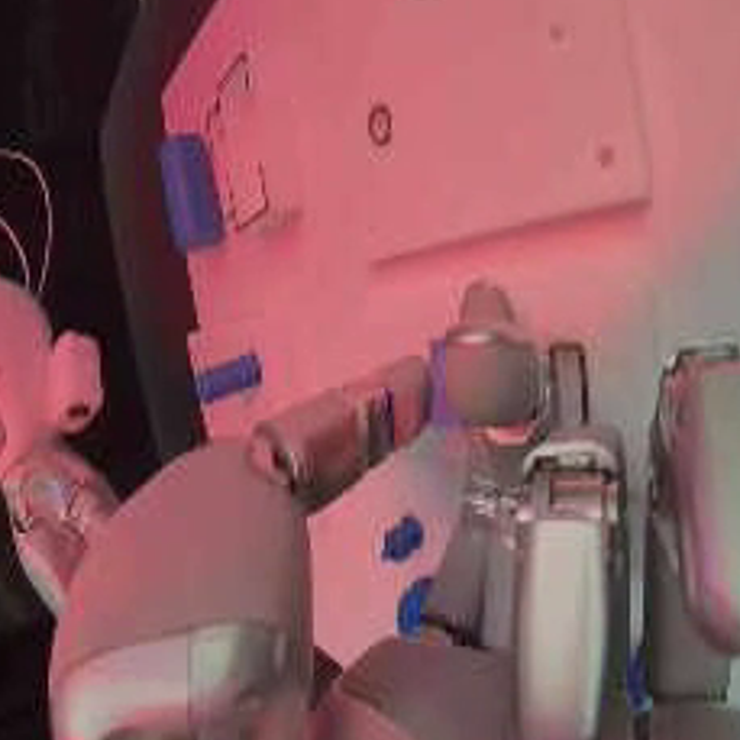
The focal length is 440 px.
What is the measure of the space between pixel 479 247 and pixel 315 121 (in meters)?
0.096

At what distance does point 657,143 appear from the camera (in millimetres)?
95

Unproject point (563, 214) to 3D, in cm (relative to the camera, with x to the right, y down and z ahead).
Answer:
(5.5, -3.6, 11.4)

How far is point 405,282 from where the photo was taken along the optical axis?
17.0cm

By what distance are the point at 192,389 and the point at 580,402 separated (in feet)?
1.227

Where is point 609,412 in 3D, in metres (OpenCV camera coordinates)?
(0.071, 0.010, 0.117)

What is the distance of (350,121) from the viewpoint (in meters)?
0.168

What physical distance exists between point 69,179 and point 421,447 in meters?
1.176

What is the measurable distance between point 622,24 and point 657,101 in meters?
0.019

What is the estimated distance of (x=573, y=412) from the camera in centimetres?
12.2

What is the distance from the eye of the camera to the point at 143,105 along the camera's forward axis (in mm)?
378

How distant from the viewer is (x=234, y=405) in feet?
1.015

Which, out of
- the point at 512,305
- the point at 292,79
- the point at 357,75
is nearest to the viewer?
the point at 512,305

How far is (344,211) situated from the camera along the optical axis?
0.187 meters

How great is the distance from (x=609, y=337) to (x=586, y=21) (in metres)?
0.072

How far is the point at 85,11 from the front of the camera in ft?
3.014

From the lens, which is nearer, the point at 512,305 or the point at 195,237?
the point at 512,305

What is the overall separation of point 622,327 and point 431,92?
8.7 cm

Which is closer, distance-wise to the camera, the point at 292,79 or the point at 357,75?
the point at 357,75

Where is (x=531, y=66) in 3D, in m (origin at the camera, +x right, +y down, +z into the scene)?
(0.045, -0.070, 0.109)

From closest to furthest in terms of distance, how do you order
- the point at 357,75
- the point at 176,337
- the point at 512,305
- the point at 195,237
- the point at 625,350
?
the point at 625,350 < the point at 512,305 < the point at 357,75 < the point at 195,237 < the point at 176,337

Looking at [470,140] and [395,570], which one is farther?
[395,570]

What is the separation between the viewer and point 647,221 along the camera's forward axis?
10.1 centimetres
